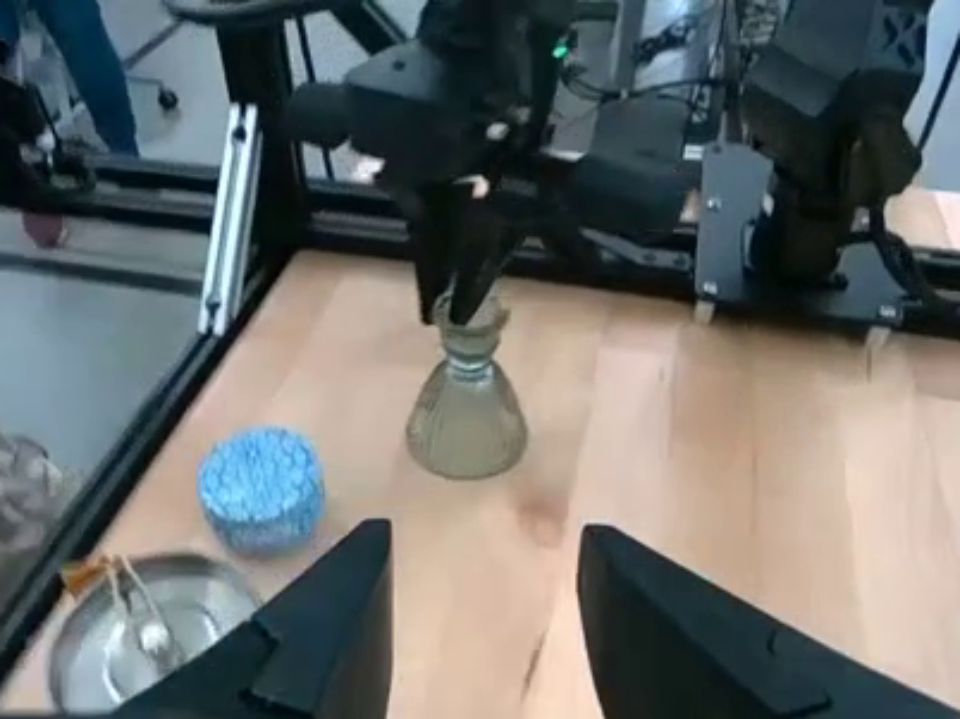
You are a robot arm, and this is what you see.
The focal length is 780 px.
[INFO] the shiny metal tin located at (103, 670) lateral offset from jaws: Left by 11.6 cm.
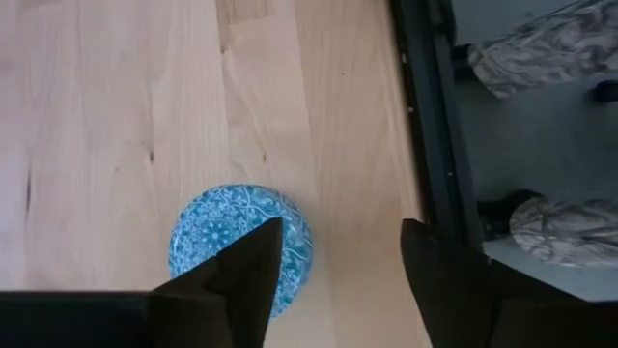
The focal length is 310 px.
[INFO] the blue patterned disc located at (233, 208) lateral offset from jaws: Left by 4.4 cm.
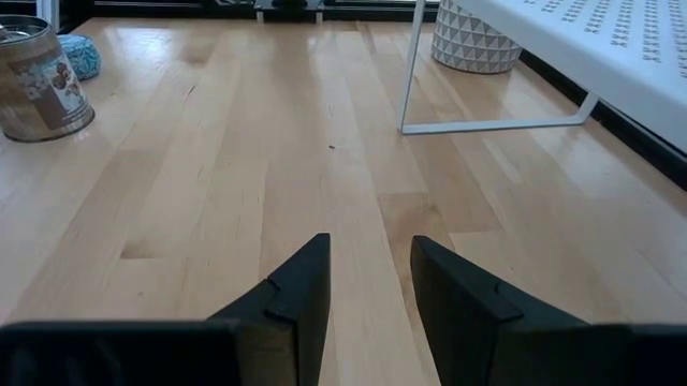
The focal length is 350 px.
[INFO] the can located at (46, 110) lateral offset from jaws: Left by 27.8 cm.
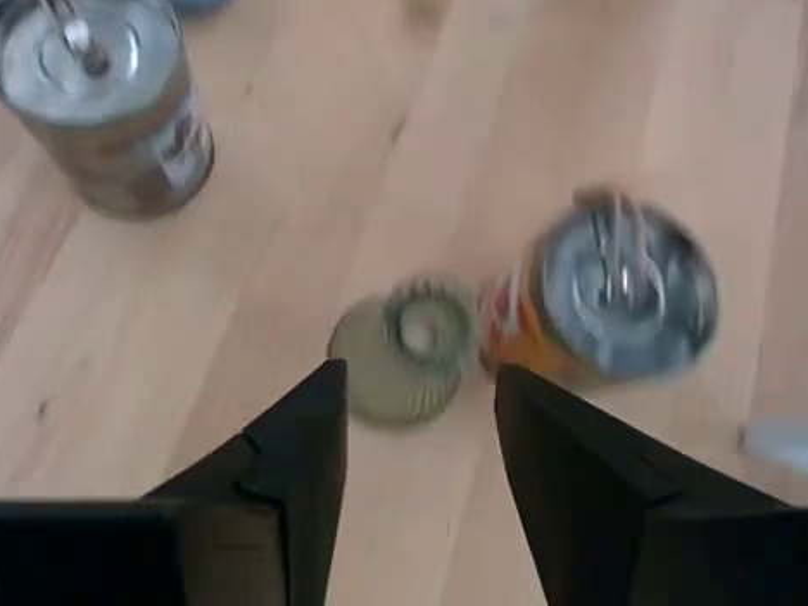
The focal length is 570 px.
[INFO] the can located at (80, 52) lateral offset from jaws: Left by 12.4 cm.
